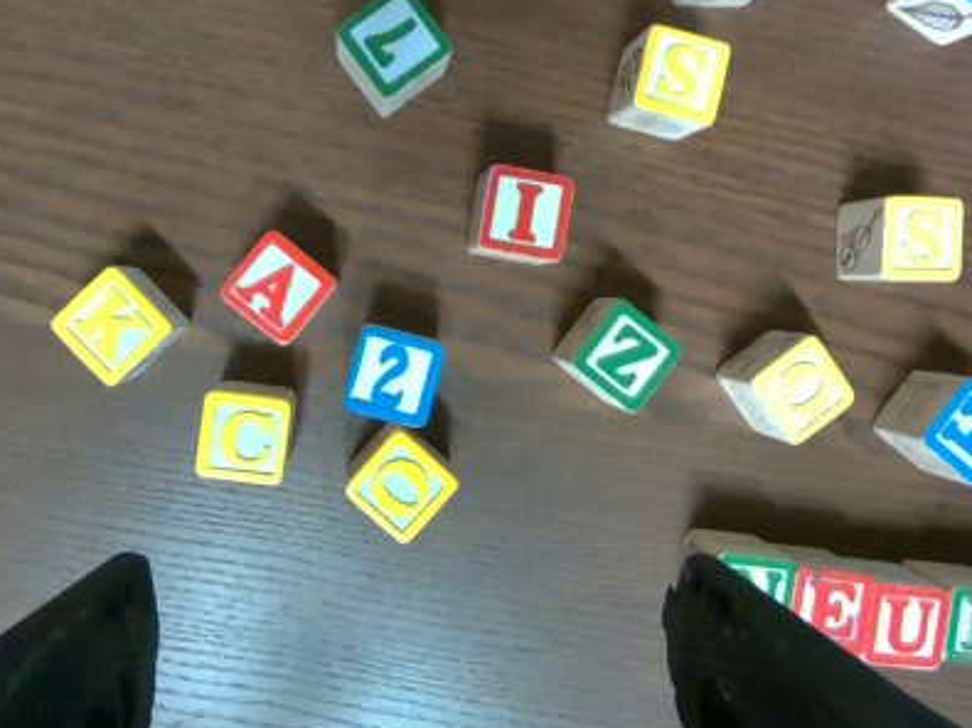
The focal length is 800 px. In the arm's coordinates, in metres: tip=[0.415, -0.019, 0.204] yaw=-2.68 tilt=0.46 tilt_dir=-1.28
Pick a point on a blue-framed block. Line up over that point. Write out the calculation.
Blue-framed block: pixel (382, 407)
Where the gripper would land: (360, 414)
Offset right in the image ≈ 0.008 m
Offset up in the image ≈ 0.002 m
Image right, in the arm's axes = (cos(yaw), sin(yaw)) = (cos(-2.68), sin(-2.68)) = (-0.895, -0.445)
Image up, in the arm's axes = (-sin(yaw), cos(yaw)) = (0.445, -0.895)
Move = offset right · image right + offset up · image up = 0.008 · (-0.895, -0.445) + 0.002 · (0.445, -0.895) = (-0.006, -0.005) m
Goal = tip + move = (0.415, -0.019) + (-0.006, -0.005) = (0.409, -0.024) m
Length of the move = √((-0.006)² + (-0.005)²) = 0.008 m
Lined up before the move (within 0.02 m)? 0.008 < 0.02, so yes
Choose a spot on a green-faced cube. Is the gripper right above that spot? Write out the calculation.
Green-faced cube: pixel (392, 45)
Where the gripper would land: (360, 414)
Offset right in the image ≈ 0.010 m
Offset up in the image ≈ 0.126 m
Image right, in the arm's axes = (cos(yaw), sin(yaw)) = (cos(-2.68), sin(-2.68)) = (-0.895, -0.445)
Image up, in the arm's axes = (-sin(yaw), cos(yaw)) = (0.445, -0.895)
Move = offset right · image right + offset up · image up = 0.010 · (-0.895, -0.445) + 0.126 · (0.445, -0.895) = (0.047, -0.117) m
Goal = tip + move = (0.415, -0.019) + (0.047, -0.117) = (0.462, -0.136) m
Length of the move = √(0.047² + (-0.117)²) = 0.126 m
Lined up (within 0.02 m)? 0.126 ≥ 0.02, so no
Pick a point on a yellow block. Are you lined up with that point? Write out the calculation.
Yellow block: pixel (404, 485)
Where the gripper would land: (360, 414)
Offset right in the image ≈ 0.015 m
Offset up in the image ≈ -0.025 m
Image right, in the arm's axes = (cos(yaw), sin(yaw)) = (cos(-2.68), sin(-2.68)) = (-0.895, -0.445)
Image up, in the arm's axes = (-sin(yaw), cos(yaw)) = (0.445, -0.895)
Move = offset right · image right + offset up · image up = 0.015 · (-0.895, -0.445) + (-0.025) · (0.445, -0.895) = (-0.025, 0.016) m
Goal = tip + move = (0.415, -0.019) + (-0.025, 0.016) = (0.390, -0.003) m
Length of the move = √((-0.025)² + 0.016²) = 0.030 m
Lined up (within 0.02 m)? 0.030 ≥ 0.02, so no
